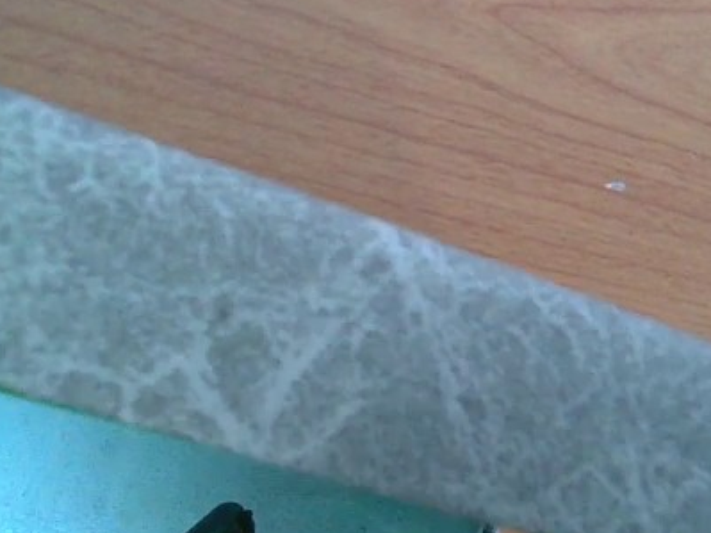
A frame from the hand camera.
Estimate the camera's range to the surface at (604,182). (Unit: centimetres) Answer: The depth is 14.4 cm.
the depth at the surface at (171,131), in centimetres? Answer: Roughly 12.7 cm from the viewpoint.
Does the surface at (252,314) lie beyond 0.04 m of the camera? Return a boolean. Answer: True
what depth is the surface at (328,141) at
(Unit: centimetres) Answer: It's roughly 13.3 cm from the lens.
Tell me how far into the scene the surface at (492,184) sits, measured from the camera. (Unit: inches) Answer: That's 5.4 in.
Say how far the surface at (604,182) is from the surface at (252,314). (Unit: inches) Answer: About 3.7 in.
